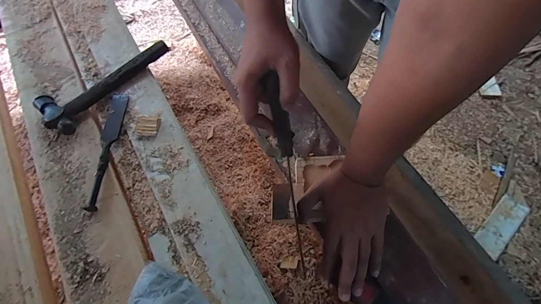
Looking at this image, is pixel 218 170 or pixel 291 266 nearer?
pixel 291 266

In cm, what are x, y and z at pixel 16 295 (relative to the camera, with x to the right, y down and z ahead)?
(-39.4, 22.3, 44.7)

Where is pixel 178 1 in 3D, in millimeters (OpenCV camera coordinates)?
(-236, -387, 743)

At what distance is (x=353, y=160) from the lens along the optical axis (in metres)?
0.402

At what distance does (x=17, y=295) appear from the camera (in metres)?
0.447

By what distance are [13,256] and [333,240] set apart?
51.8 cm

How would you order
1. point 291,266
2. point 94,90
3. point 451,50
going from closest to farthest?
point 451,50 → point 94,90 → point 291,266

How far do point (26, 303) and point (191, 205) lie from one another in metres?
0.282

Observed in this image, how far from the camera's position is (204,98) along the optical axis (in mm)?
1170

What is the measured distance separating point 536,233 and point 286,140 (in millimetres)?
1223

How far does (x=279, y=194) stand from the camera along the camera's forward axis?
472 millimetres

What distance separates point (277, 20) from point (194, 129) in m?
0.817

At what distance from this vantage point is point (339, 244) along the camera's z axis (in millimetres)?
426

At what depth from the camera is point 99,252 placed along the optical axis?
464mm

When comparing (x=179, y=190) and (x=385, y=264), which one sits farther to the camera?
(x=179, y=190)

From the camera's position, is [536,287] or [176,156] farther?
[536,287]

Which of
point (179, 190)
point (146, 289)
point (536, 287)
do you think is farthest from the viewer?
point (536, 287)

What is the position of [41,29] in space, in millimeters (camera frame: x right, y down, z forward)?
(-560, -299, 697)

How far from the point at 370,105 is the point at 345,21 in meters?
0.348

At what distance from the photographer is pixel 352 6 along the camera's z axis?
549mm

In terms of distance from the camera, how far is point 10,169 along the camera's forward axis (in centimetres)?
53.1

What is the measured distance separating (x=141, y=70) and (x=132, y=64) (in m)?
0.021

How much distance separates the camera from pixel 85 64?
638 mm
